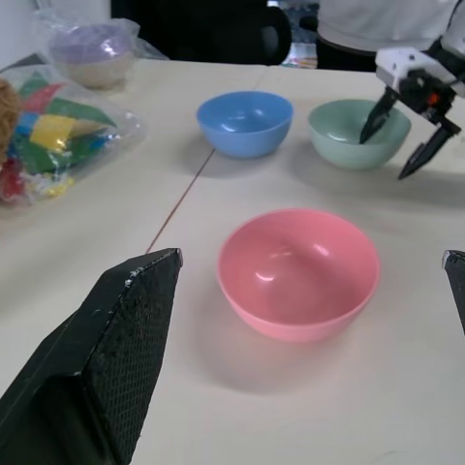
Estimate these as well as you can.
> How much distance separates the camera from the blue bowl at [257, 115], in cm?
51.9 centimetres
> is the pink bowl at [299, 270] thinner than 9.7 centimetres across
No
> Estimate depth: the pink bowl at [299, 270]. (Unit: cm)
33.9 centimetres
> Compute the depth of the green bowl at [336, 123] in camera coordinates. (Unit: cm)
50.3 centimetres
